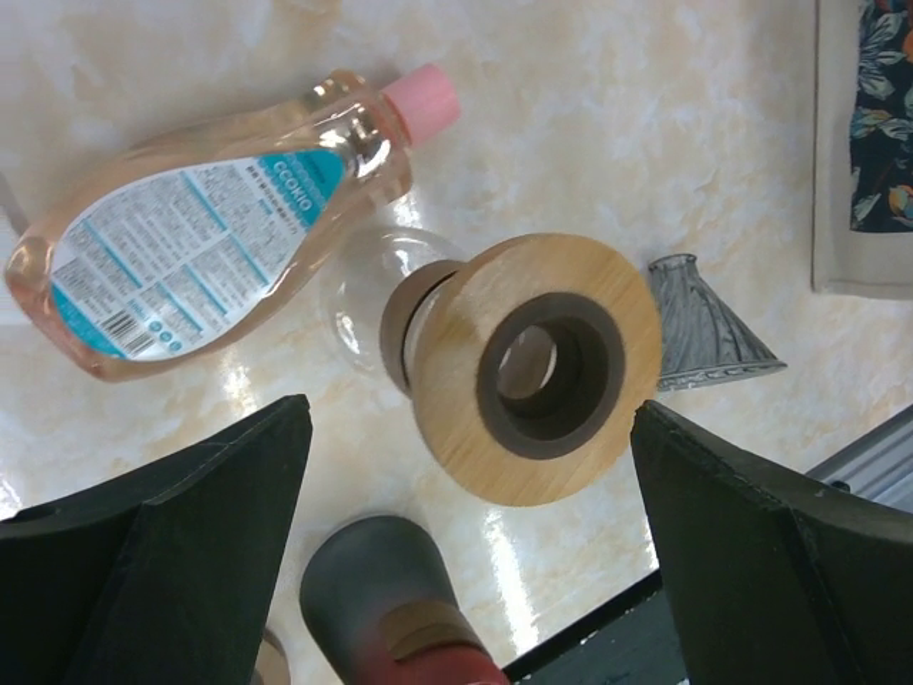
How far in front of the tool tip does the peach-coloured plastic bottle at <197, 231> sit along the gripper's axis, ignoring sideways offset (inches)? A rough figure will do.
4 inches

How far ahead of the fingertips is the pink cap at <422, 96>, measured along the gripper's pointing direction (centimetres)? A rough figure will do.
17 centimetres

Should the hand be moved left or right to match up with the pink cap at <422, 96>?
Left

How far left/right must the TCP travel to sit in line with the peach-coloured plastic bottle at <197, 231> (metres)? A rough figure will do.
0.11 metres to the left

